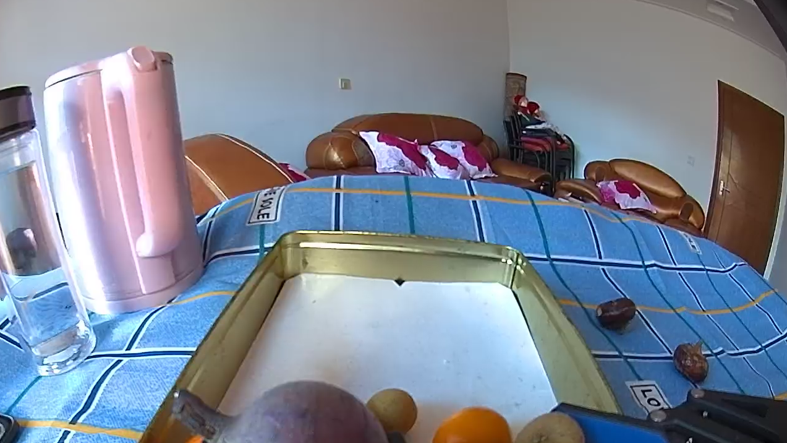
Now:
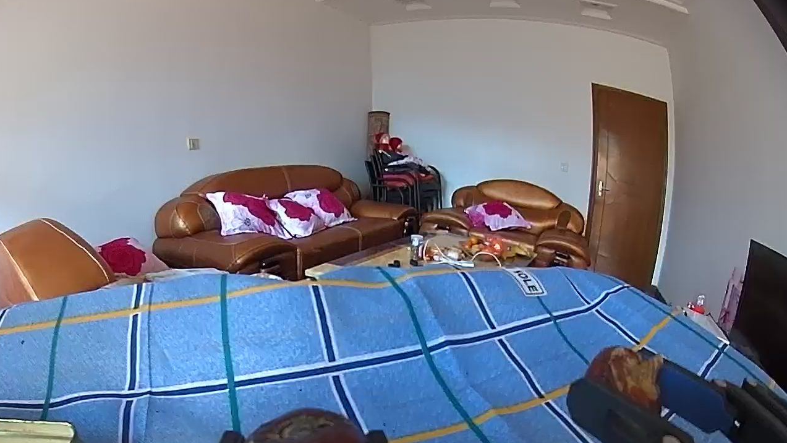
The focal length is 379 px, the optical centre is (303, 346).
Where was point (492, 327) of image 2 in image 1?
[675, 264]
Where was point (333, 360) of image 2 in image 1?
[601, 258]
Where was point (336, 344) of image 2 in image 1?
[602, 249]
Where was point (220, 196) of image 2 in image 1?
[374, 135]
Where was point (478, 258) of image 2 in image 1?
hidden
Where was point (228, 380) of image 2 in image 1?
[547, 256]
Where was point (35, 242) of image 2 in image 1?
[220, 152]
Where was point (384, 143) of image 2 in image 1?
[522, 106]
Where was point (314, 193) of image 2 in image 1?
[460, 145]
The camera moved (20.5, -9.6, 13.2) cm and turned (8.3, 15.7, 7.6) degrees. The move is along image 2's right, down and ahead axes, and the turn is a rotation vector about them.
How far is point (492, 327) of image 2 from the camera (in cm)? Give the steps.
Match in image 1: (675, 264)
Lens distortion: too large to triangulate
Depth by eye ≈ 31.3 cm
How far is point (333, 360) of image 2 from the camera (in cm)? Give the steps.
Match in image 1: (601, 258)
Lens distortion: too large to triangulate
Depth by eye ≈ 28.9 cm
